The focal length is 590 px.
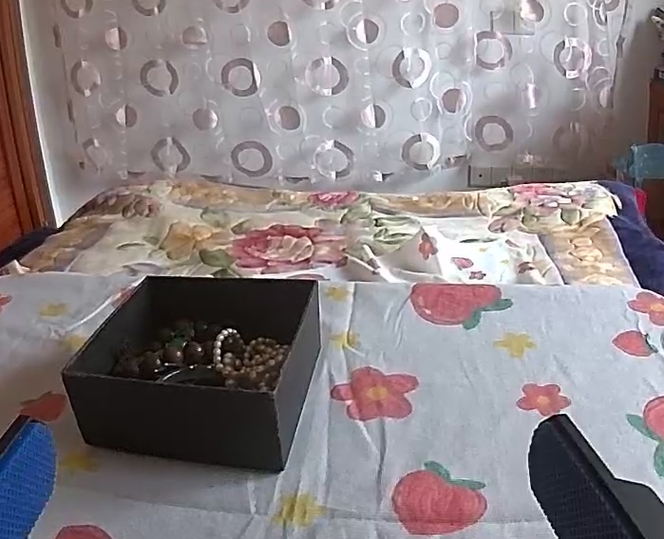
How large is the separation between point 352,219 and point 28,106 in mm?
1597

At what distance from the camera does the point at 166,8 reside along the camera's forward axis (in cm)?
200.1

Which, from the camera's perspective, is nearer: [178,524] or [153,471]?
[178,524]

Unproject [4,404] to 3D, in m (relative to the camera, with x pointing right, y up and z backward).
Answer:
(-0.232, -0.098, -0.364)

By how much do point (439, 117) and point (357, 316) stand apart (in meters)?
1.82

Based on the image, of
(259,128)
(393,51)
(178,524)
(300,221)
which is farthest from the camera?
(259,128)

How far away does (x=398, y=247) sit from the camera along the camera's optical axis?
1.20 metres

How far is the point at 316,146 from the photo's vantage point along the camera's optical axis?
7.256ft

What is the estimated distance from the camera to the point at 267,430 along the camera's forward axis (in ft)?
0.97

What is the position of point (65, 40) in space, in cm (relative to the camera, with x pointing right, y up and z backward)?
(-106.9, 93.0, -206.2)

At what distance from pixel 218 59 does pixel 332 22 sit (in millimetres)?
451

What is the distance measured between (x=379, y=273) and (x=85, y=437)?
0.80m

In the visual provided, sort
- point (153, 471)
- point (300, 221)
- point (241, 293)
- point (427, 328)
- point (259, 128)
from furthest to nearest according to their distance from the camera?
point (259, 128) → point (300, 221) → point (427, 328) → point (241, 293) → point (153, 471)

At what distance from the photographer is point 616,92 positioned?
79.22 inches

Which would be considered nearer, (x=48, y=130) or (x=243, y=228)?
(x=243, y=228)

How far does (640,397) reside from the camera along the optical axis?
1.126 feet

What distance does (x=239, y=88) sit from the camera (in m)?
2.13

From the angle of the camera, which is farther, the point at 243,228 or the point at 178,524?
the point at 243,228

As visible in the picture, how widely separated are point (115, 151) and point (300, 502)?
223.6cm

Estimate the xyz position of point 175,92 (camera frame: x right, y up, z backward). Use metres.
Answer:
(-0.604, 0.690, -2.147)

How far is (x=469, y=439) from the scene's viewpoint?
1.070 ft

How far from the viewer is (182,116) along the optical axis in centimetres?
218.5

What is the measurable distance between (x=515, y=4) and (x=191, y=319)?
1.95m
